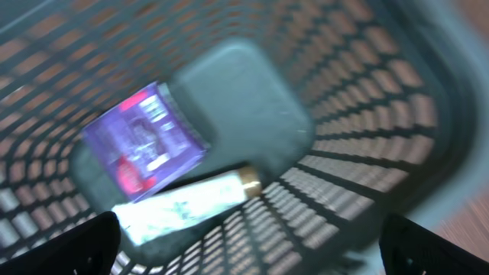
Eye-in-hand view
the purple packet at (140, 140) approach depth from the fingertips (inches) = 9.2
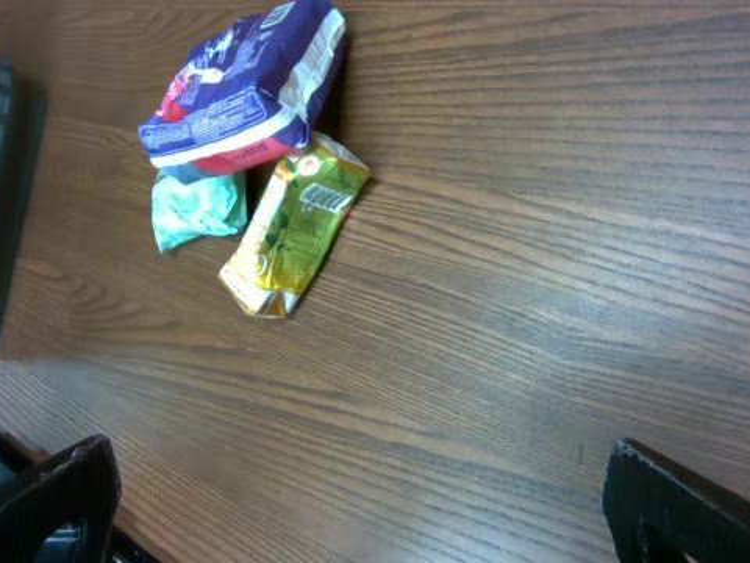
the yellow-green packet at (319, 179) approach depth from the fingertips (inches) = 10.5
